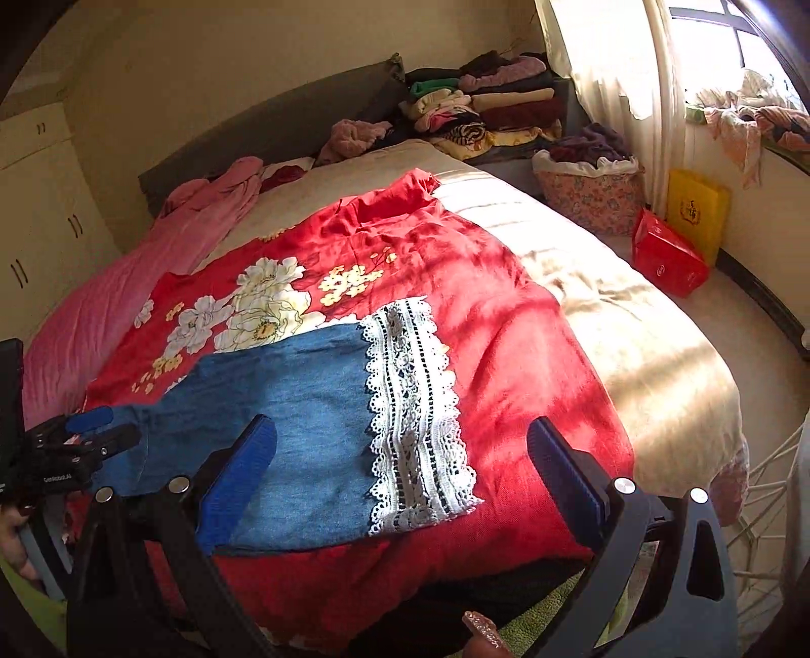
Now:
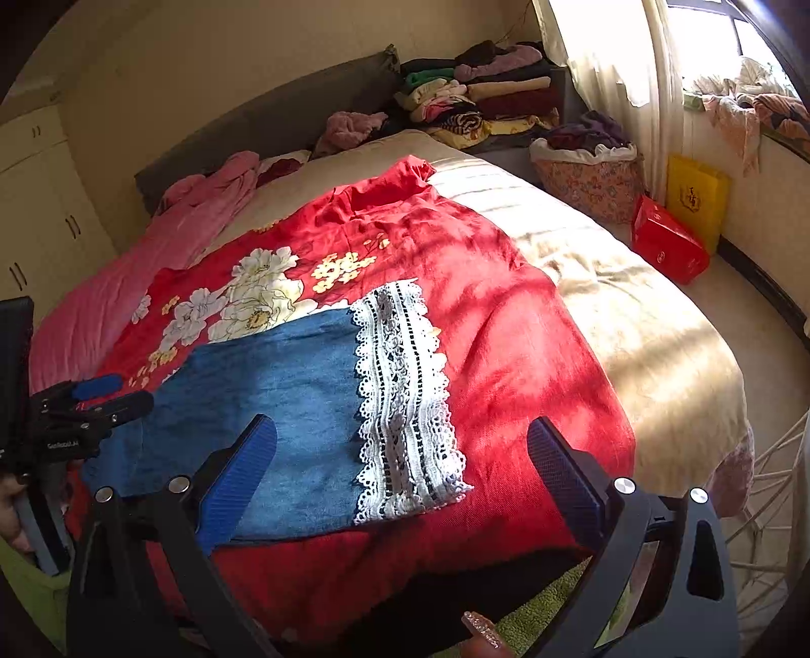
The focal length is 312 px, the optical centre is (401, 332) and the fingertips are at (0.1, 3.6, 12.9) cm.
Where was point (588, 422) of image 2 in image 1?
[590, 438]
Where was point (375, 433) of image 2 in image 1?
[387, 448]
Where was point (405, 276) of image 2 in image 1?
[413, 293]
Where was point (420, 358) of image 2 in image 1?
[431, 375]
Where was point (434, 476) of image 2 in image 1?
[447, 490]
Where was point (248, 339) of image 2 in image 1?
[256, 351]
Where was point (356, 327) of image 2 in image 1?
[366, 343]
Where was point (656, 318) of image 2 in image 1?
[657, 337]
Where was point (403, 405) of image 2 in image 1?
[415, 421]
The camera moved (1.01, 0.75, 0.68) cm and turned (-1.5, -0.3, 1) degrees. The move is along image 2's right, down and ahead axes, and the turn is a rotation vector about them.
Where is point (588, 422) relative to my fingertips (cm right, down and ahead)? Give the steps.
In image 1: (590, 438)
Lens distortion: too large to triangulate
Depth ≈ 17.0 cm
Right of the camera ≈ 12.1 cm
Down from the camera ≈ 5.8 cm
From the fingertips = (right, down, depth) - fingertips = (12.1, 5.8, 17.0) - (0.1, 3.6, 12.9) = (12.0, 2.2, 4.1) cm
Between the fingers? no
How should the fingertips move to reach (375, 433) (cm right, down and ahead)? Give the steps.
In image 1: (387, 448)
Lens distortion: small
With the camera's turn undone = (387, 448) rotated by (1.5, 0.3, -1) degrees = (391, 439)
Disparity in x = 391 - 375 = 16 px
Pixels from centre = 391 - 401 = -10 px
Depth = (focal length × move right - pixels from centre × move ahead) / disparity = (312 × 1.01 - (-10) × 0.68) / 16 = (315.12 - (-6.8)) / 16 = 321.92 / 16 = 20.1 cm
Right of the camera ≈ -1.8 cm
Down from the camera ≈ 6.7 cm
From the fingertips = (right, down, depth) - fingertips = (-1.8, 6.7, 20.1) - (0.1, 3.6, 12.9) = (-1.9, 3.1, 7.2) cm
Between the fingers? no
